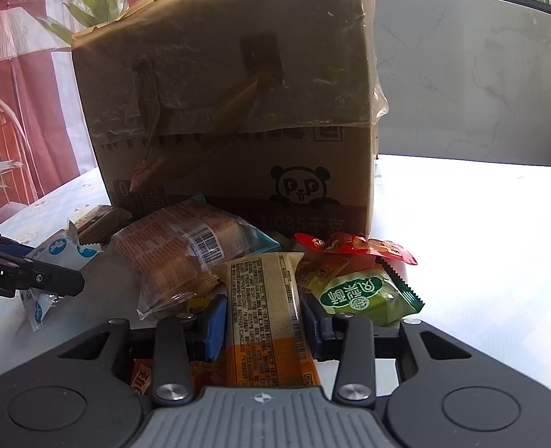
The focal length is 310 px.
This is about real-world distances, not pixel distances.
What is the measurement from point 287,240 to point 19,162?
1.920 ft

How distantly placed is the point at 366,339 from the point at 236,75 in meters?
0.194

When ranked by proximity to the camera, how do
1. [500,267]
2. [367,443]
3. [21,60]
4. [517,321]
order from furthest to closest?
[21,60], [500,267], [517,321], [367,443]

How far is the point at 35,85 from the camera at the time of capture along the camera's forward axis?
0.461 metres

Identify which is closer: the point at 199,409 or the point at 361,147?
the point at 199,409

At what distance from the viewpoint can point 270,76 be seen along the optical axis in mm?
198

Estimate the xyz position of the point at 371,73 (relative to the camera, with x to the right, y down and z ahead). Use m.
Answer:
(0.064, -0.099, 0.182)

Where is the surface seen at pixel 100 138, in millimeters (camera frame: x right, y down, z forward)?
(-188, -94, 288)

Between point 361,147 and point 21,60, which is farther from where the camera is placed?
point 21,60

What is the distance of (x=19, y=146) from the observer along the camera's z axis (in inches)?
18.02

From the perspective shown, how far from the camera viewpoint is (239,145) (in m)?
0.236

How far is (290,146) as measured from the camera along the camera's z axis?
8.82 inches

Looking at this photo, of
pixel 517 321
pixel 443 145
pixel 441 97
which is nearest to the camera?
pixel 517 321

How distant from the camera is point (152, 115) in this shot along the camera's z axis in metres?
0.245

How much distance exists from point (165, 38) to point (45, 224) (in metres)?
0.341

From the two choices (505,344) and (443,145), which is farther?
(443,145)

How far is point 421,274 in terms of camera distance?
8.07 inches

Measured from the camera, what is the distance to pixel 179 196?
0.949 feet

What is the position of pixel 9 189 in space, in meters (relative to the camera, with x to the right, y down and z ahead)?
(-0.533, -0.072, 0.452)

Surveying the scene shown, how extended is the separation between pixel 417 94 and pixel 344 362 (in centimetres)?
152.0

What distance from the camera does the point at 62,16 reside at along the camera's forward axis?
0.466m

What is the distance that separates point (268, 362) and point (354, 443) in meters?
0.063

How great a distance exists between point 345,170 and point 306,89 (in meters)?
0.064
